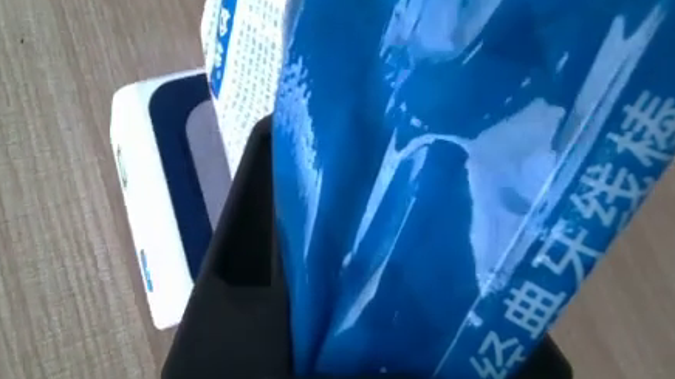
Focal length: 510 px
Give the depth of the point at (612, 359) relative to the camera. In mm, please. Somewhere near 286 millimeters.
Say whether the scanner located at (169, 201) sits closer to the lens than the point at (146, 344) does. Yes
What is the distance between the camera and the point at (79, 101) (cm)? Around 21.9 centimeters.
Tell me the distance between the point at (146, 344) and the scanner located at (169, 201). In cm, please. Roughly 7.4 centimeters in a straight line.
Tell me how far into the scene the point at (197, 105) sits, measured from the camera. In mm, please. I'd estimate 179 millimeters.
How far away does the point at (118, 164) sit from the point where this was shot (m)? It's about 0.210 meters away.
